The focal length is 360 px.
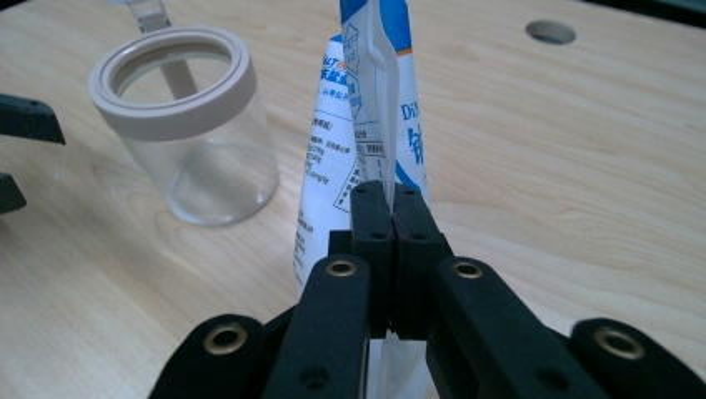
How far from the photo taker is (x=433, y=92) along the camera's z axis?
0.31 meters

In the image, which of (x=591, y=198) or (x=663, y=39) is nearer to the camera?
(x=591, y=198)

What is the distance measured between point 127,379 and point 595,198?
295 mm

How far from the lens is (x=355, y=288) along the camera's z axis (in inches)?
2.62

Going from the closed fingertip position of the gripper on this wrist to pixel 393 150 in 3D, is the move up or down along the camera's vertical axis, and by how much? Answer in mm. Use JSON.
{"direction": "up", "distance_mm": 20}

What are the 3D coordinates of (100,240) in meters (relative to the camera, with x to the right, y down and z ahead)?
(-0.160, 0.026, 0.228)

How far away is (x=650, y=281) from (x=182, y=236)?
27.9 centimetres

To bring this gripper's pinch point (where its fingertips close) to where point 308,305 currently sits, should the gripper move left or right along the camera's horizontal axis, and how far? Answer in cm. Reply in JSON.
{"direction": "left", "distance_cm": 1.6}

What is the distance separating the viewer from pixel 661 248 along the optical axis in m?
0.22

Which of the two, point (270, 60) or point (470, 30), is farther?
point (470, 30)

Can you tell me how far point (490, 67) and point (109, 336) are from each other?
35.2cm

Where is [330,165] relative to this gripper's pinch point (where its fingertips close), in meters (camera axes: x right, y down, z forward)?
(-0.017, -0.019, 0.018)

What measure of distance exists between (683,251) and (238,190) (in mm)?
269

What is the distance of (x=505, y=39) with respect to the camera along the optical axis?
1.186 ft

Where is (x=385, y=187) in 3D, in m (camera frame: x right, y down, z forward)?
(0.010, -0.004, 0.105)

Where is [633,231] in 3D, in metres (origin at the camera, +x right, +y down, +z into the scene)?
(0.176, 0.020, 0.225)

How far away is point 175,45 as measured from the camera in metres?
0.20

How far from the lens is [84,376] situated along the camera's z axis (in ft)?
0.59

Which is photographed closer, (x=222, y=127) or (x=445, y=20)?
(x=222, y=127)

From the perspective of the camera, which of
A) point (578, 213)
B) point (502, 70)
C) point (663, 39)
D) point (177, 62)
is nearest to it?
point (177, 62)

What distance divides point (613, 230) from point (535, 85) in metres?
0.15

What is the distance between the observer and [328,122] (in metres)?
0.13

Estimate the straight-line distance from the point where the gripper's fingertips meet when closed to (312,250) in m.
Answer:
0.04

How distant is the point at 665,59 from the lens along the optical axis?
335 millimetres

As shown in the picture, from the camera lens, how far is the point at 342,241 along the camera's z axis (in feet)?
0.30

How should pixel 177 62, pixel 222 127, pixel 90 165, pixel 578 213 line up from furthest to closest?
pixel 90 165, pixel 578 213, pixel 177 62, pixel 222 127

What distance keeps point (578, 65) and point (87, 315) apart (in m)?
0.42
